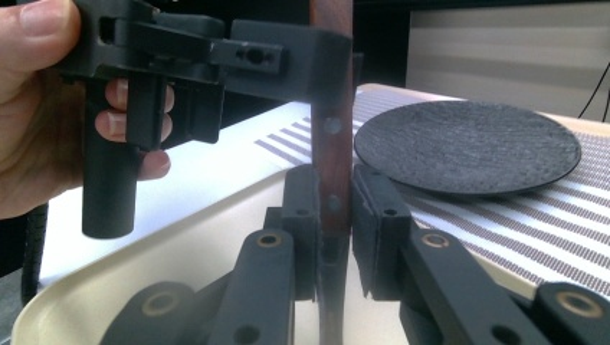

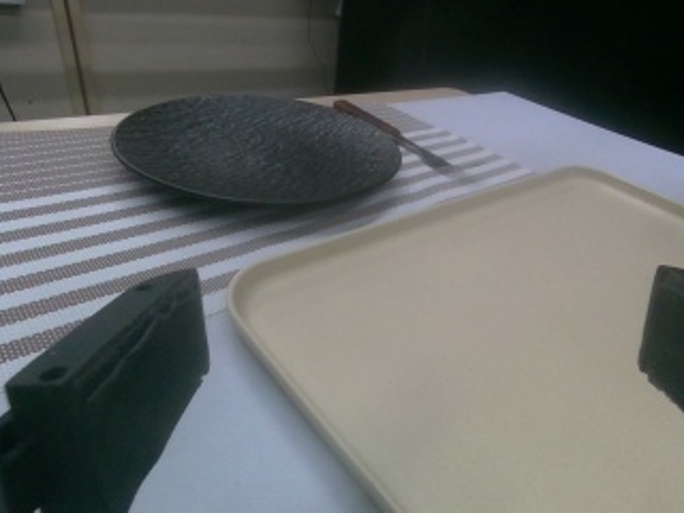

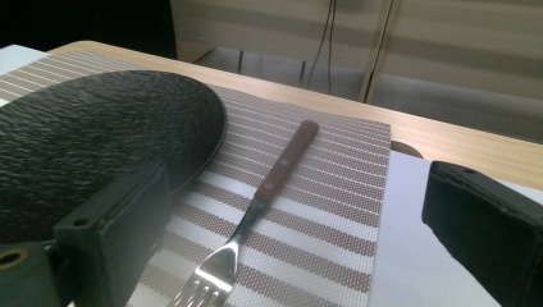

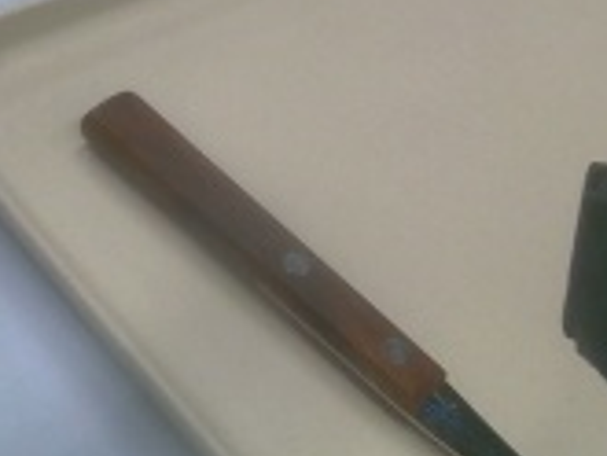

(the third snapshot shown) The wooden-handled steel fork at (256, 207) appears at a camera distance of 19.2 cm.
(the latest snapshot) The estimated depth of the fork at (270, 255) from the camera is 17.5 cm.
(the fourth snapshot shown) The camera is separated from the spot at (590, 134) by 25.2 cm.
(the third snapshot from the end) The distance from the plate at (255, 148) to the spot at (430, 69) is 121.7 cm.
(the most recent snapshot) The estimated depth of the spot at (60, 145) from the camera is 18.9 cm.
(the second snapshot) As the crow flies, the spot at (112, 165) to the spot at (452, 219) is 24.5 cm.
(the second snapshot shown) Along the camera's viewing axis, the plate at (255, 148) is 37.9 cm out.
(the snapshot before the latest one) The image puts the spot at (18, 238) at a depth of 15.0 cm.
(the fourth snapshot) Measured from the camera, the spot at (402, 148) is 22.3 cm away.
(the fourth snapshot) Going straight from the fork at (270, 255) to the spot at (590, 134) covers 12.5 cm.
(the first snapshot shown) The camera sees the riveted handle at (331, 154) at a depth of 8.6 cm.
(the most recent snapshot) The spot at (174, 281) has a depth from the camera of 17.6 cm.
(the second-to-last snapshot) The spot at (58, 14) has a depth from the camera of 72.6 cm.
